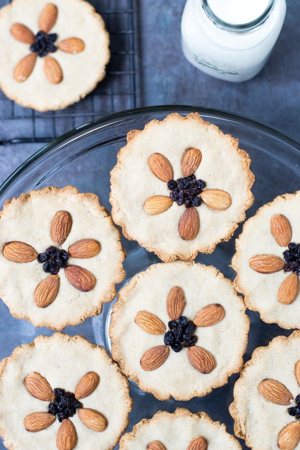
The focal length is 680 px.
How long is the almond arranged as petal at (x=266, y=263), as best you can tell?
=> 24 mm
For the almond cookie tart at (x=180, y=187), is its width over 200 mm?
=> No
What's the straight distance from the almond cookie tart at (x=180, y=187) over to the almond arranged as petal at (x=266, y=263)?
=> 77 mm
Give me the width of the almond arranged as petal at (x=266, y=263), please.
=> 12 mm
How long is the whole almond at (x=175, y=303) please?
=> 23 mm
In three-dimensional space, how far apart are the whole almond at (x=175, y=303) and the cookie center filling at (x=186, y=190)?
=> 76 mm
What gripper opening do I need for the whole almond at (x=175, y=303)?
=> 12 mm
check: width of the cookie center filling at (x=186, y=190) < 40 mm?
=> Yes
